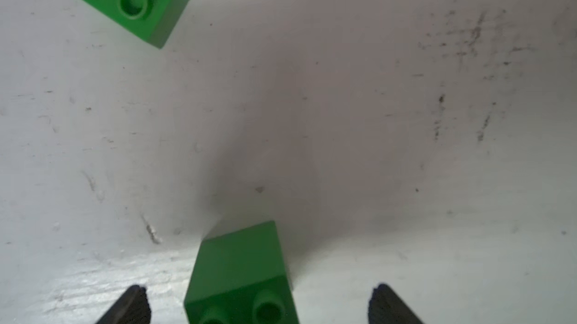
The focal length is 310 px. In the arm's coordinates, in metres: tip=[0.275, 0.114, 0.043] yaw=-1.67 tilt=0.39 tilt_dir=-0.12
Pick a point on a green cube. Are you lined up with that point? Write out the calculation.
Green cube: pixel (246, 310)
Going straight down, the gripper lands at: (261, 301)
Gap right in the picture ≈ -0.004 m
Gap up in the picture ≈ 0.000 m
Picture right, in the arm's axes = (cos(yaw), sin(yaw)) = (cos(-1.67), sin(-1.67)) = (-0.099, -0.995)
Picture up, in the arm's axes = (-sin(yaw), cos(yaw)) = (0.995, -0.099)
Move = gap right * picture right + gap up * picture up = -0.004 * (-0.099, -0.995) + 0.000 * (0.995, -0.099) = (0.000, 0.004) m
Goal = tip + move = (0.275, 0.114) + (0.000, 0.004) = (0.275, 0.118) m
Distance to move = sqrt(0.000^2 + 0.004^2) = 0.004 m
Lined up (within 0.02 m)? 0.004 < 0.02, so yes
